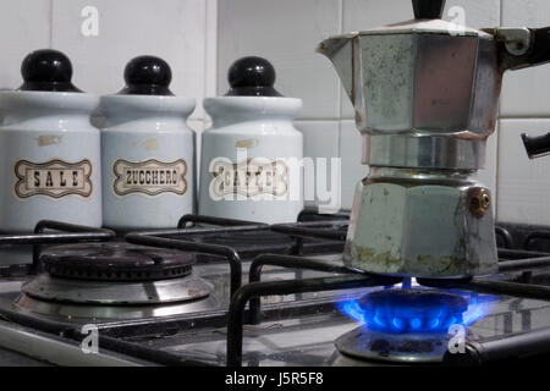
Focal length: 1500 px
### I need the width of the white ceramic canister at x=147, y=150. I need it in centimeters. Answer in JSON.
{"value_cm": 8.0}

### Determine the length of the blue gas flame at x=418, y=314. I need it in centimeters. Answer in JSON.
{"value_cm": 8.4}

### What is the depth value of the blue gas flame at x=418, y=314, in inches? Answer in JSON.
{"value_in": 33.6}

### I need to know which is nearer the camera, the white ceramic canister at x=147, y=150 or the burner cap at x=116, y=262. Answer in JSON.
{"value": "burner cap"}

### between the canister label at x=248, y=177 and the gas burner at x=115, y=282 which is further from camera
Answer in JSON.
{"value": "canister label"}

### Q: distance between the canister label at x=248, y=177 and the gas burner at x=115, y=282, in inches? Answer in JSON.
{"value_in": 12.4}

